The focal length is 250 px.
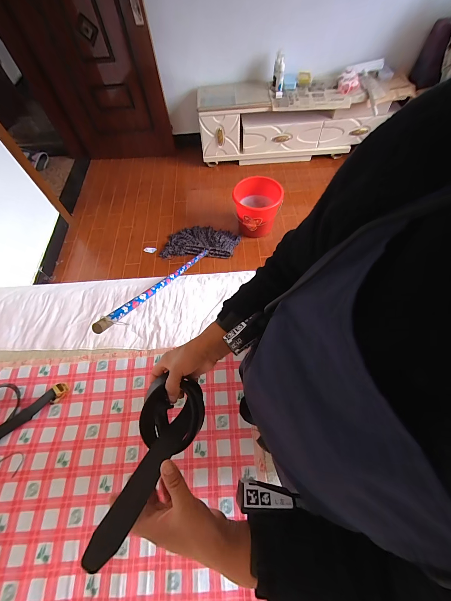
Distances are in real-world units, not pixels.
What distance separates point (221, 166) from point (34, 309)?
1.698 meters

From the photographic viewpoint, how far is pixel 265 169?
200.0 centimetres

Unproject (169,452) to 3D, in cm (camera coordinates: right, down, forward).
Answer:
(-8.1, 21.9, 36.1)

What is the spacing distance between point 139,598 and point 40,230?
1.868m

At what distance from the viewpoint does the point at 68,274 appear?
5.480ft

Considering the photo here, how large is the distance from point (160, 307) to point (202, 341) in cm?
57.9

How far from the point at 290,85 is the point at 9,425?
223.0 cm

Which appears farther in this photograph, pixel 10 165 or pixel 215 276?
pixel 10 165

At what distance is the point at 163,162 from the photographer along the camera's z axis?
2098 millimetres

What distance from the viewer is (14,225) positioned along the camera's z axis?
1534mm

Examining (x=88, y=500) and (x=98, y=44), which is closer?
(x=88, y=500)

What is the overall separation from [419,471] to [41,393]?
3.239 feet

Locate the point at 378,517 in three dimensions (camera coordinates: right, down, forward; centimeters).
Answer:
(10.4, 14.8, 17.0)

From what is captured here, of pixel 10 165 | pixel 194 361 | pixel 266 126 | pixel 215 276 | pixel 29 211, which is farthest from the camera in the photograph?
pixel 266 126

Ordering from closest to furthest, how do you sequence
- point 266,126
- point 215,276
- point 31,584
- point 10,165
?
point 31,584
point 215,276
point 10,165
point 266,126

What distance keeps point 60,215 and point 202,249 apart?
3.421ft

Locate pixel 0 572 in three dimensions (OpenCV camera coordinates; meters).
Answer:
(-0.546, 0.661, 0.608)

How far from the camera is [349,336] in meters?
0.145

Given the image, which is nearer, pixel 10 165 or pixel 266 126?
pixel 10 165

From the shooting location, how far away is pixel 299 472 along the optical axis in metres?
0.248

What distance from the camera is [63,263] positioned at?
1.688 m

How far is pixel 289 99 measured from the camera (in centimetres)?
158.7

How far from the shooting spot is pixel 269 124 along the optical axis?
1.728 meters
